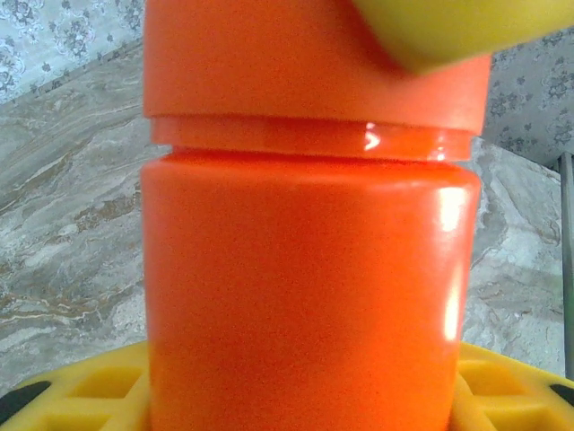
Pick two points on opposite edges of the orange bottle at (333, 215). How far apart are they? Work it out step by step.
Actual span ≈ 5.0 cm
Endpoints: (143, 215), (473, 215)
Apparent span = 473 - 143 = 330 px
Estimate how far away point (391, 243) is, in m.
0.05
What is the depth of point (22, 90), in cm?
46.4
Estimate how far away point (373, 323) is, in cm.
4.8
